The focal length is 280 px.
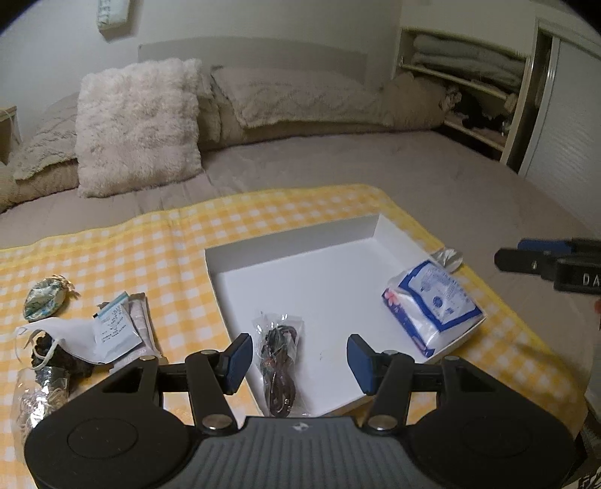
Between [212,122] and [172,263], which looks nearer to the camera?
[172,263]

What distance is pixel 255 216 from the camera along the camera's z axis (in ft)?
1.752

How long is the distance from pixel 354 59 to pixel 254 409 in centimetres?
159.7

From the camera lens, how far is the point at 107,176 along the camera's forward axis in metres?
0.546

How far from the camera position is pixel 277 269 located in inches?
16.91

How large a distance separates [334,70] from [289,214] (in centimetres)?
113.0

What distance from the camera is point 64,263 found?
0.386 m

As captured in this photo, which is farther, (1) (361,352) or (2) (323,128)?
(2) (323,128)

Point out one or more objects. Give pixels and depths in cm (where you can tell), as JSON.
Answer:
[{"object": "white shallow box", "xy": [301, 241], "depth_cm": 45.0}, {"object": "crinkly bag", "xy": [38, 395]}, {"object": "green pouch", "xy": [45, 297]}, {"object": "blue-and-white tissue pack", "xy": [436, 305], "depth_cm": 34.0}, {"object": "white mask", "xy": [68, 335], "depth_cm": 24.2}]

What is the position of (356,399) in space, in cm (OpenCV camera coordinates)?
(5.2, 11.4, 23.6)

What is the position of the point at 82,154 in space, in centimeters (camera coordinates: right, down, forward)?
(-56.4, -31.3, 51.3)

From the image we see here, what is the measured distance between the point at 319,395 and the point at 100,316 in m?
0.313

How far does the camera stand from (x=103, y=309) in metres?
0.323

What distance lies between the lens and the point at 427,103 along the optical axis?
1153mm

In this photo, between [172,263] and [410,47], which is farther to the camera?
[410,47]

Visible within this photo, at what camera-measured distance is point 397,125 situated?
110.0 centimetres

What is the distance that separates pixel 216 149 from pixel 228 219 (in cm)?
43.9

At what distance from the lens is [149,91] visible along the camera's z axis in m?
0.516
